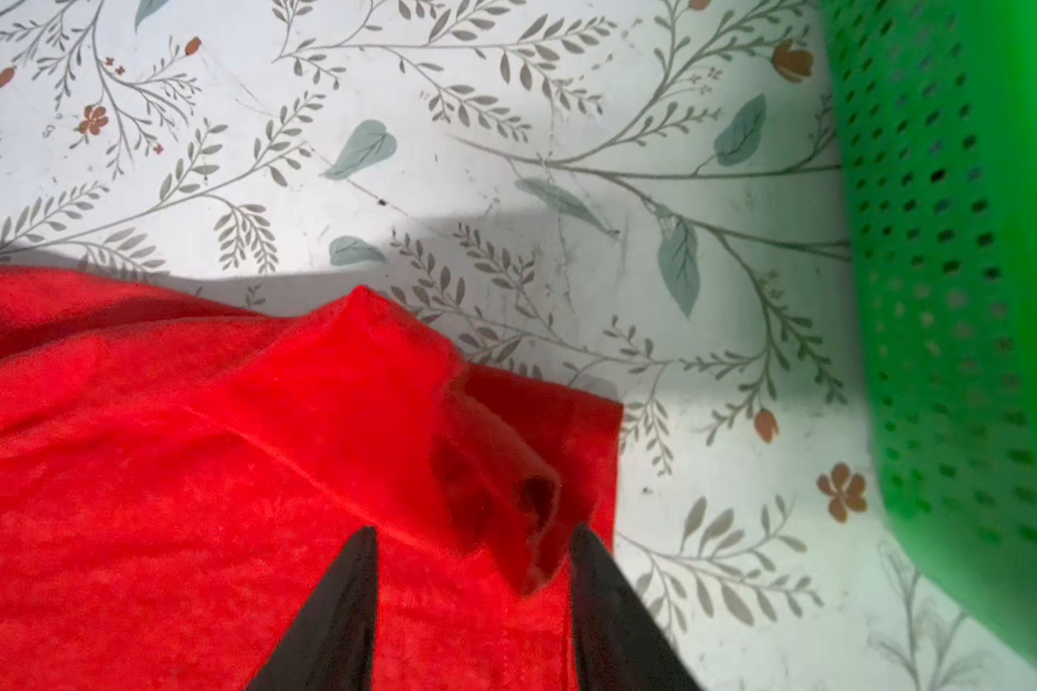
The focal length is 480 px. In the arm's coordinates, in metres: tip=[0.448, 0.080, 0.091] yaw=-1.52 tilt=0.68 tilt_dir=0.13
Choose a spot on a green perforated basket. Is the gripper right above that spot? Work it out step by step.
Green perforated basket: pixel (972, 235)
Going straight down, the gripper lands at: (486, 483)
Error right in the picture ≈ 0.116 m
Error up in the picture ≈ 0.062 m
Picture right, in the arm's axes = (cos(yaw), sin(yaw)) = (cos(-1.52), sin(-1.52)) = (0.051, -0.999)
Picture up, in the arm's axes = (-sin(yaw), cos(yaw)) = (0.999, 0.051)
Move = error right × picture right + error up × picture up = 0.116 × (0.051, -0.999) + 0.062 × (0.999, 0.051) = (0.068, -0.113) m
Goal = tip + move = (0.448, 0.080) + (0.068, -0.113) = (0.516, -0.033) m
Distance to move = √(0.068² + (-0.113)²) = 0.132 m
Lined up (within 0.02 m)? 0.132 ≥ 0.02, so no
